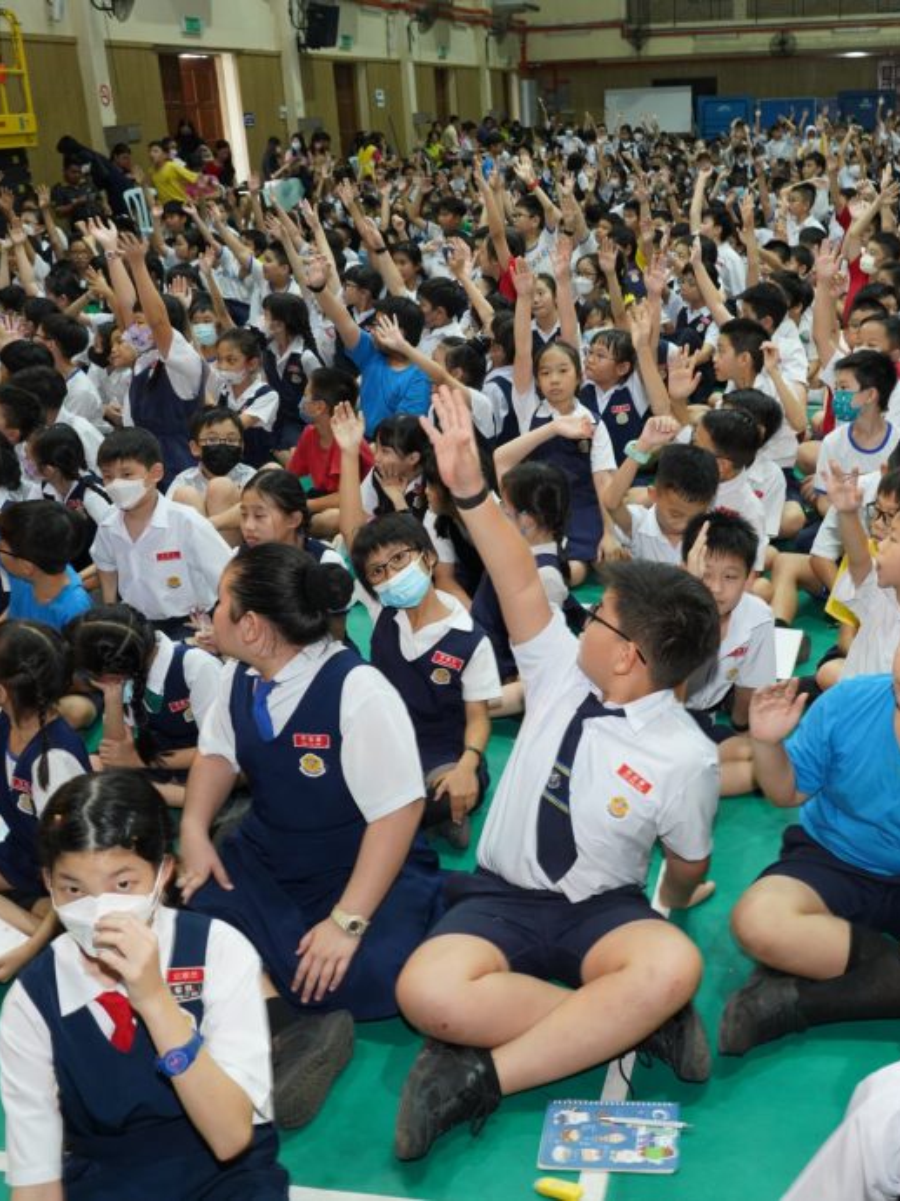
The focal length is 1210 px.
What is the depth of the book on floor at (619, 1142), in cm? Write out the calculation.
Edge pixels: (540, 1134), (680, 1138)
Real span ~ 31.2 cm
Span in the image = sqrt((680 - 540)**2 + (1138 - 1134)**2) = 140 px
Depth = focal length * real span / span in the image = 1210 * 31.2 / 140 = 269.7 cm
